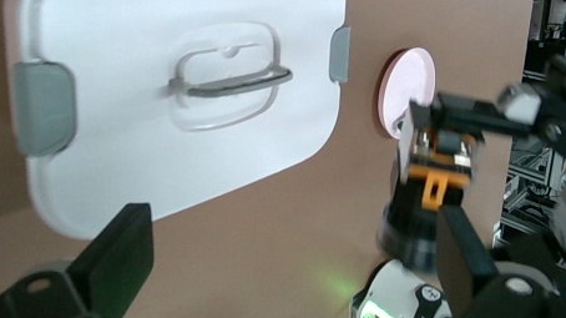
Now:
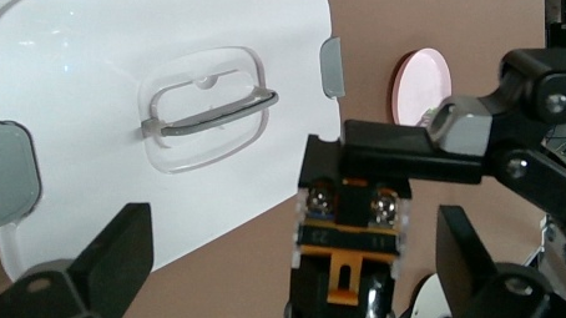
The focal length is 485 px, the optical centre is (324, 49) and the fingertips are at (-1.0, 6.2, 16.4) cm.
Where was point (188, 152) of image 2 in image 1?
[205, 114]
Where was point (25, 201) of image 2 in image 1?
[61, 139]
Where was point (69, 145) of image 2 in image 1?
[105, 93]
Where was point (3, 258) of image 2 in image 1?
[32, 188]
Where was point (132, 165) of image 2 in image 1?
[156, 119]
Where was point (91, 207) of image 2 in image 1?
[116, 153]
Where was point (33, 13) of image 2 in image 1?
out of view
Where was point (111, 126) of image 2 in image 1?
[143, 81]
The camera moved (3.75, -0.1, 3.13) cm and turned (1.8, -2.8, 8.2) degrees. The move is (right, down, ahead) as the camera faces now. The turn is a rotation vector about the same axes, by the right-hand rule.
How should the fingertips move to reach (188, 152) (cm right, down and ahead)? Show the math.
Same point in image 1: (205, 114)
Lens distortion: small
Without the rotation = (205, 114) rotated by (-1.8, 2.8, -8.2) degrees = (241, 143)
Disparity in x = 241 - 188 = 53 px
Pixels from centre = 241 - 324 = -83 px
Depth = (focal length * move right - pixels from centre * move ahead) / disparity = (485 * 3.75 - (-83) * 3.13) / 53 = (1818.75 - (-259.79)) / 53 = 2078.54 / 53 = 39.2 cm
Right of the camera = (x - centre x) * depth / focal length = (188 - 324) * 39.2 / 485 = -11.0 cm
Down from the camera = (y - centre y) * depth / focal length = (152 - 49) * 39.2 / 485 = 8.3 cm
From the fingertips = (right, down, depth) - fingertips = (-11.0, 8.3, 39.2) - (-1.0, 6.2, 16.4) = (-10.0, 2.1, 22.8) cm
Would the fingertips close on that exact spot? no
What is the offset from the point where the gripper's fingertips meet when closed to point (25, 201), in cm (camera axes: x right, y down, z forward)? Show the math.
Same point in image 1: (61, 139)
Lens distortion: small
Without the rotation = (61, 139) rotated by (-1.8, 2.8, -8.2) degrees = (105, 187)
Disparity in x = 105 - 25 = 80 px
Pixels from centre = 105 - 324 = -219 px
Depth = (focal length * move right - pixels from centre * move ahead) / disparity = (485 * 3.75 - (-219) * 3.13) / 80 = (1818.75 - (-685.47)) / 80 = 2504.22 / 80 = 31.3 cm
Right of the camera ≈ -19.6 cm
Down from the camera ≈ 9.9 cm
From the fingertips = (right, down, depth) - fingertips = (-19.6, 9.9, 31.3) - (-1.0, 6.2, 16.4) = (-18.6, 3.7, 14.9) cm
Would the fingertips close on that exact spot? no
